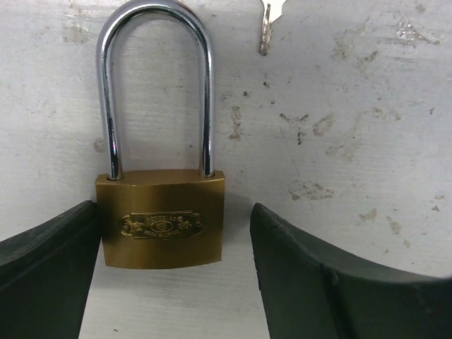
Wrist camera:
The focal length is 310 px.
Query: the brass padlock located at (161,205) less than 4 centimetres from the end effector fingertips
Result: yes
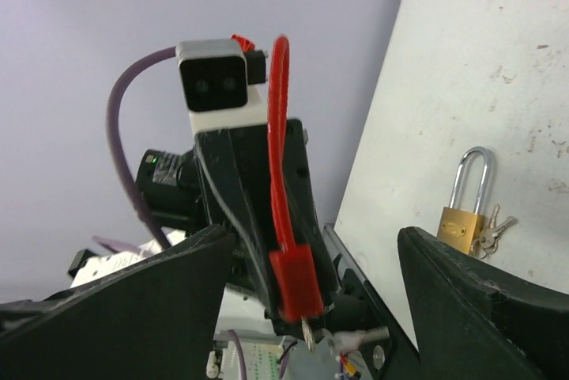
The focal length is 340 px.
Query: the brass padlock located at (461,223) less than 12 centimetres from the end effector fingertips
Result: no
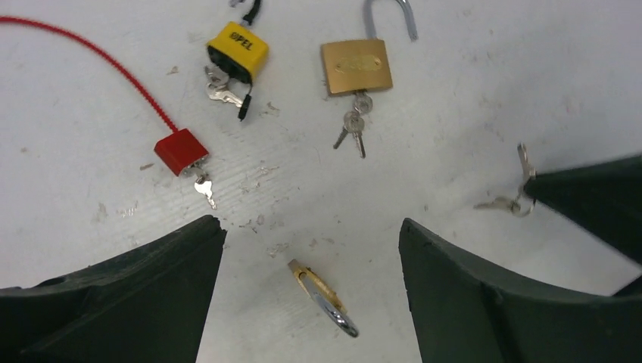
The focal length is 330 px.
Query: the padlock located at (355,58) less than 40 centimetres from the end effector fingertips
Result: yes
